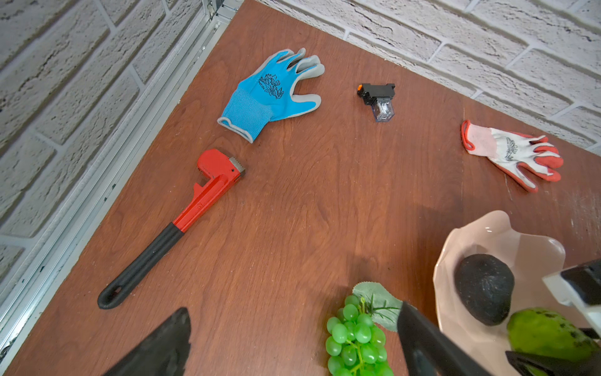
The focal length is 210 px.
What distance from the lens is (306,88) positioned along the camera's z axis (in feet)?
1.325

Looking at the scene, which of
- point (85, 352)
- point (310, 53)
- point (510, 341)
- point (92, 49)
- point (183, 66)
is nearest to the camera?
point (85, 352)

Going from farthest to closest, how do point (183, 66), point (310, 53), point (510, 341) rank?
point (310, 53) > point (183, 66) > point (510, 341)

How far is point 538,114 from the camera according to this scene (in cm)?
47.1

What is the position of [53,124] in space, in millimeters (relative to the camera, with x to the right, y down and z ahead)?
(-298, -79, 258)

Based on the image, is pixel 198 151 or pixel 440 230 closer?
pixel 198 151

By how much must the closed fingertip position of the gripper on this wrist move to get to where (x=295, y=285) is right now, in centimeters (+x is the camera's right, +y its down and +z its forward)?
(-0.1, 6.9, 19.4)

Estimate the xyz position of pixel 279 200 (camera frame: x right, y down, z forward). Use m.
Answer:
(-0.026, 0.011, 0.323)

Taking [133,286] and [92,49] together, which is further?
[92,49]

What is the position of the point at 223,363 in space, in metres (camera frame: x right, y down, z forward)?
(-0.087, 0.189, 0.248)

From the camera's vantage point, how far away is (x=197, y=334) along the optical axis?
0.827 feet

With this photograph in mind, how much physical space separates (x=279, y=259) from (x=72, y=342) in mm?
242

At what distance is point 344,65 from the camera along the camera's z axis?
0.445 meters

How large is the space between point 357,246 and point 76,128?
1.399 ft

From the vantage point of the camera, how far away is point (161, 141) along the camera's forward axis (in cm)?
31.9

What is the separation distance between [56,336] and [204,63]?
40.8cm

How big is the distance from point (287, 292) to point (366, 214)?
16.6 cm

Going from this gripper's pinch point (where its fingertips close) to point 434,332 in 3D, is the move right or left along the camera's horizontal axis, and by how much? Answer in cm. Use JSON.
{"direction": "right", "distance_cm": 4.9}

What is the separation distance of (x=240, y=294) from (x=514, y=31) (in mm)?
621

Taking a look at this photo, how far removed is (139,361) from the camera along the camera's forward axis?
0.062m

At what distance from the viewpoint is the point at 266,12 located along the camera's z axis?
17.86 inches

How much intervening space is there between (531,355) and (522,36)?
483 millimetres

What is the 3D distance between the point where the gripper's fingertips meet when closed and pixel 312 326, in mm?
215

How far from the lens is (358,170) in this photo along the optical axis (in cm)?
36.7

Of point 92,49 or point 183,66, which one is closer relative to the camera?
point 92,49

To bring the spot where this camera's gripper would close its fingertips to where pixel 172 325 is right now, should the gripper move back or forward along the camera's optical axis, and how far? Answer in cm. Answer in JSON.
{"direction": "back", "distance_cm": 1.8}

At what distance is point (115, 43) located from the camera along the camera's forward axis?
29.9cm
